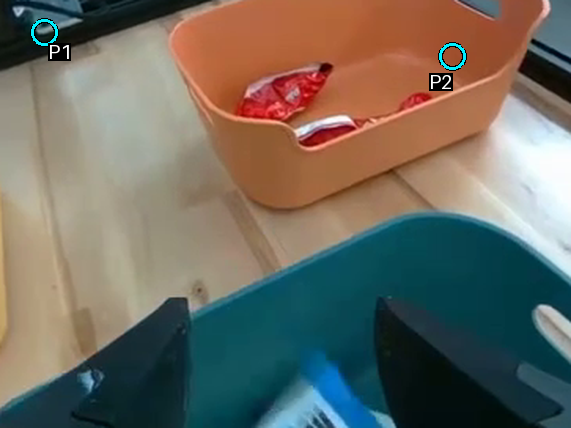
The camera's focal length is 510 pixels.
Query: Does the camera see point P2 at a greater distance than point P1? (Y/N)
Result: N
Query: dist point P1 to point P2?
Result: 38.8 cm
